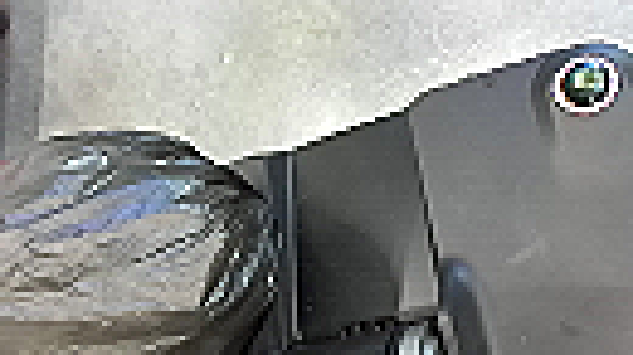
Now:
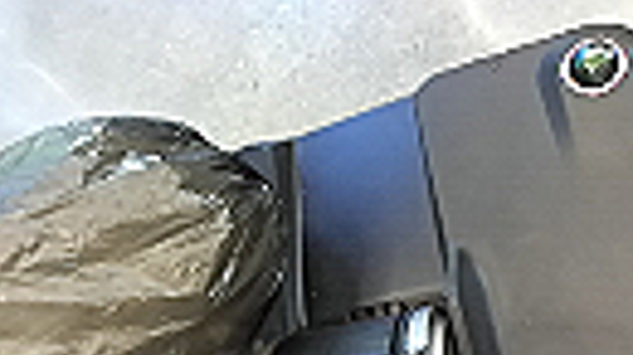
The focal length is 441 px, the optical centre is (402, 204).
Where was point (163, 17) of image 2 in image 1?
out of view
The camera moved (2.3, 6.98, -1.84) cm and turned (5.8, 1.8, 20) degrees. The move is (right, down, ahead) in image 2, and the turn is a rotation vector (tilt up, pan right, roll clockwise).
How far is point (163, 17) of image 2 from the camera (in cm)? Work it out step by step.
Same point in image 1: out of view, so can't triangulate
Depth ~ 104.5 cm
